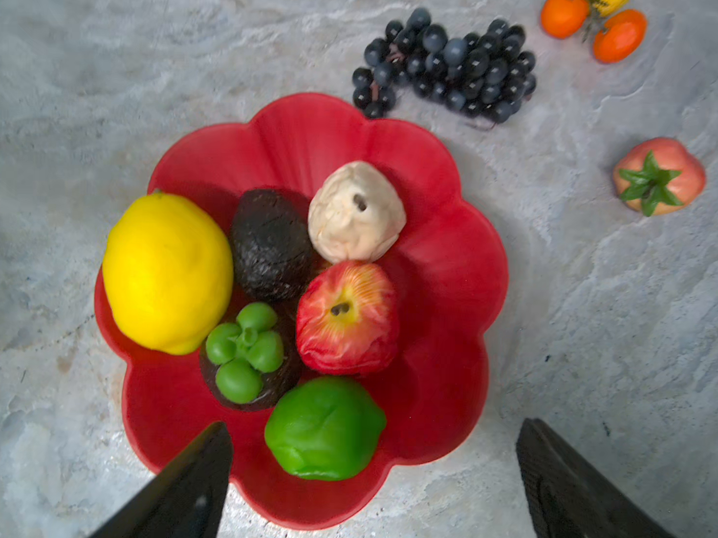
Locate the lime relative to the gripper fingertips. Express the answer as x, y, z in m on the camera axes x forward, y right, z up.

[0.076, -0.024, -0.036]

